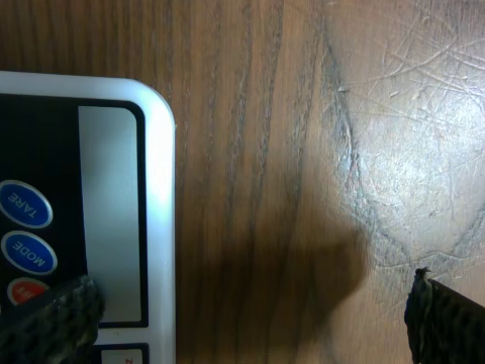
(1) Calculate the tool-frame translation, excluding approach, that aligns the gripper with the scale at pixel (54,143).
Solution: left: 5.2 cm; up: 4.4 cm
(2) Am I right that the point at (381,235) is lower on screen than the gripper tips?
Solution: no
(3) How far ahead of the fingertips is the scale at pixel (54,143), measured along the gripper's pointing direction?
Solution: 1.0 cm
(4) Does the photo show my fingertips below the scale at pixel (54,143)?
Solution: yes
